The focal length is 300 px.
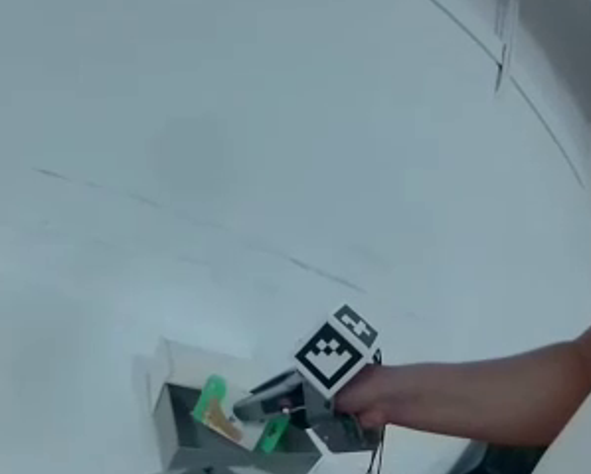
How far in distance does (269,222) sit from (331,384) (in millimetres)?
585

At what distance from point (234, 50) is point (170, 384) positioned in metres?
0.821

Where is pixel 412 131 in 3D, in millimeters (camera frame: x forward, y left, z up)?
(983, -368, 336)

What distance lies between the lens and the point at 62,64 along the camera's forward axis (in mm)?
600

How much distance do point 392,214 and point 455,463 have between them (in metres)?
1.427

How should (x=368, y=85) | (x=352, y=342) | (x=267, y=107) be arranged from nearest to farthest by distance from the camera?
(x=352, y=342) → (x=267, y=107) → (x=368, y=85)

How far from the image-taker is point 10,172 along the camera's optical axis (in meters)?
0.557

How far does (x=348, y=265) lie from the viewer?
3.027 feet

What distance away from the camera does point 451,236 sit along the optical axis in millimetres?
1070

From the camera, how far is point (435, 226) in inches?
40.87

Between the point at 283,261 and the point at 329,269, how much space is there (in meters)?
0.144

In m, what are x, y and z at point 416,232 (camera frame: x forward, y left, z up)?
(1.009, -0.389, 0.026)

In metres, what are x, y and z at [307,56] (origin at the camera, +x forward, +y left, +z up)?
(0.848, -0.054, 0.507)

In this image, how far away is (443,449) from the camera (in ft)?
4.113

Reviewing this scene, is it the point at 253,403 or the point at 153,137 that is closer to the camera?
the point at 253,403

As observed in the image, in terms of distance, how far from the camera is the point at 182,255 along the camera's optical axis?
0.740 meters

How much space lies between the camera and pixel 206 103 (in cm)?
75.0

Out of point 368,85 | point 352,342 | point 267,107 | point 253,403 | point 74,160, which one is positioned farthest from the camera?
point 368,85

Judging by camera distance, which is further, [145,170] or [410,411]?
[145,170]

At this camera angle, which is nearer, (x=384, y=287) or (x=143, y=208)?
(x=143, y=208)

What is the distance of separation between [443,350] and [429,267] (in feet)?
1.172

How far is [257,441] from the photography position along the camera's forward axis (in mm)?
333

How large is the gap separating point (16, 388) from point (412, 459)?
61.76 inches
